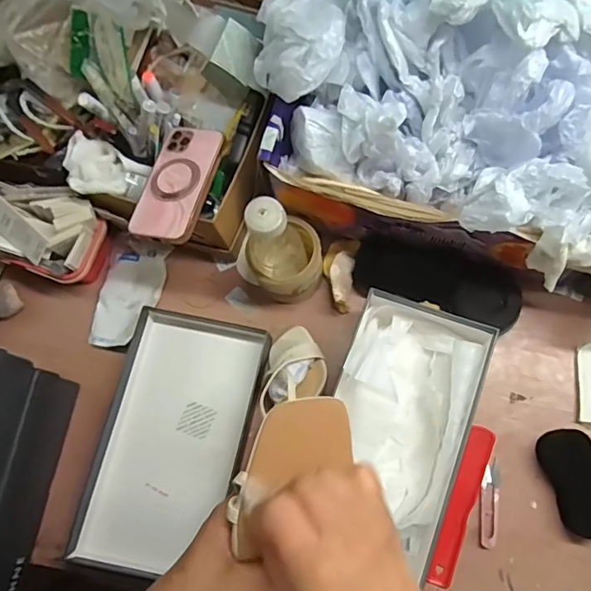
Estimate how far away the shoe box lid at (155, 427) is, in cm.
60.8
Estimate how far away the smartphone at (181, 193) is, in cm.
56.7
